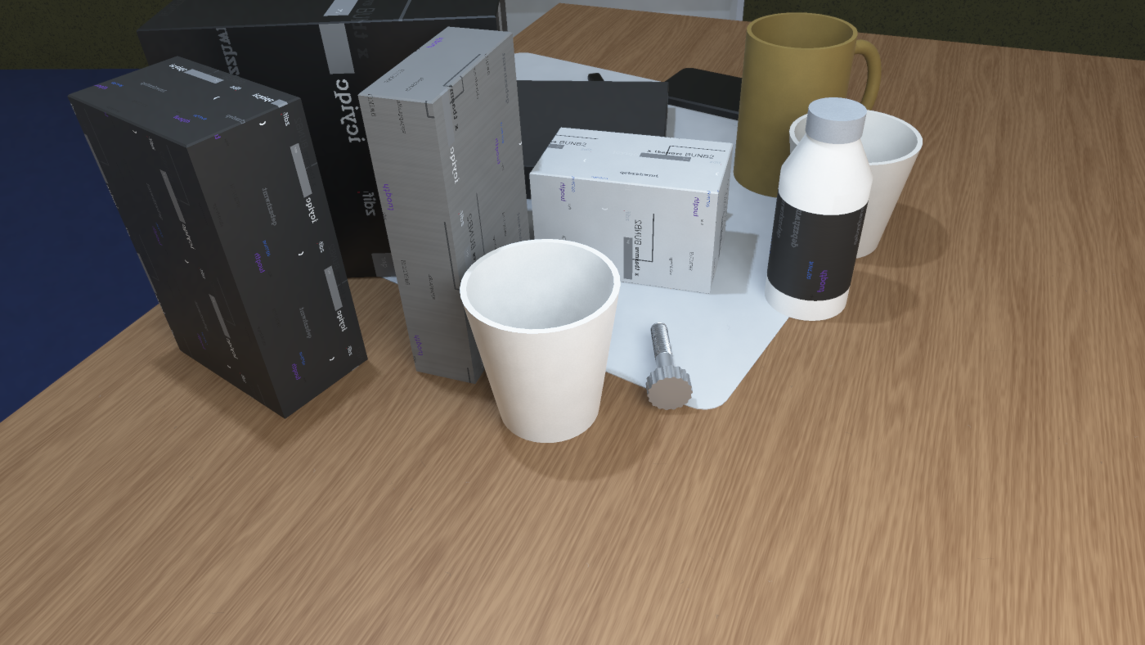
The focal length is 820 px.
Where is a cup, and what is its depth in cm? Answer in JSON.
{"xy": [548, 362], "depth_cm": 37.8}
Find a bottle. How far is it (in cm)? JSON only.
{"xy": [819, 214], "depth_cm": 44.8}
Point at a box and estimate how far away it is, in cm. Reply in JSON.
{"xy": [228, 224], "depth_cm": 37.3}
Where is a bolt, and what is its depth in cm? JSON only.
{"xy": [666, 377], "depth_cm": 42.4}
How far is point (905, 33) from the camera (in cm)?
283.9
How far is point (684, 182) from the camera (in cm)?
48.3
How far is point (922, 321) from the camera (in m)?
0.49
